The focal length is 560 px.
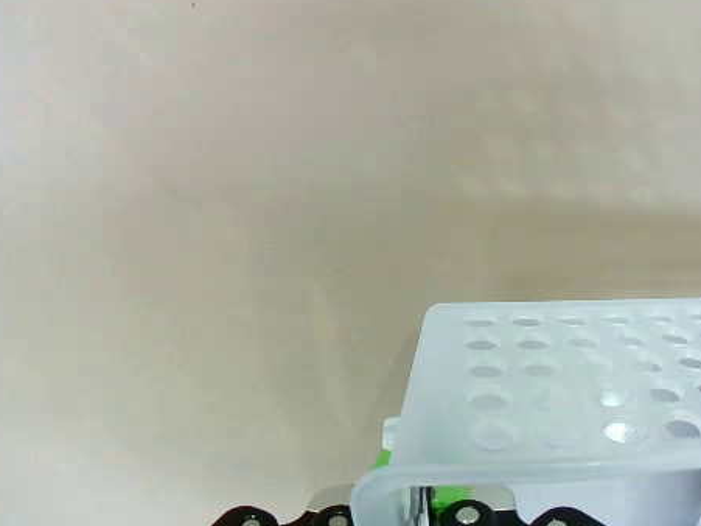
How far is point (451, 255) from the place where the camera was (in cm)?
16.3

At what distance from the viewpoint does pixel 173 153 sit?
0.17 meters

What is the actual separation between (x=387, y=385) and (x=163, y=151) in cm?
10.5

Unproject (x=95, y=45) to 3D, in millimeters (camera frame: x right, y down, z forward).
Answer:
(-82, -68, 157)

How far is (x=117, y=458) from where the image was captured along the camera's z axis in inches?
9.33

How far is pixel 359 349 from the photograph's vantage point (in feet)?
0.60

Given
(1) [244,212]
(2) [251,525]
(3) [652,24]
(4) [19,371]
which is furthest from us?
(4) [19,371]

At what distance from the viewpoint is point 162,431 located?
221mm

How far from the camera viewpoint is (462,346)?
0.13 meters

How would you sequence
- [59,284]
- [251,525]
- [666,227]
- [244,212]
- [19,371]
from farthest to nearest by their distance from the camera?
[19,371], [59,284], [244,212], [666,227], [251,525]

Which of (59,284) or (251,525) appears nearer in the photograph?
(251,525)

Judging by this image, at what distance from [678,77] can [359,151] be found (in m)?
0.09

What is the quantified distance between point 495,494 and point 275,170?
107mm

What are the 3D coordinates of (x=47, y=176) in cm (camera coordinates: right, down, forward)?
(-10.9, -3.1, 18.1)

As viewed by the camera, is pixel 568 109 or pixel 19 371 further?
pixel 19 371

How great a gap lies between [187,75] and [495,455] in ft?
0.43

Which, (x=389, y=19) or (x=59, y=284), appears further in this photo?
(x=59, y=284)

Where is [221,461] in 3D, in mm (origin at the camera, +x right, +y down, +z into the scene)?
(-55, 82, 221)

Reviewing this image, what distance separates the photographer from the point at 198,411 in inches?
8.32

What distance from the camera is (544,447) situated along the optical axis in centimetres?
9.0

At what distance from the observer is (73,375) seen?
0.723 feet

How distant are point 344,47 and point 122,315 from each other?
0.13 metres

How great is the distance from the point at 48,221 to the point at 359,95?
12.5cm
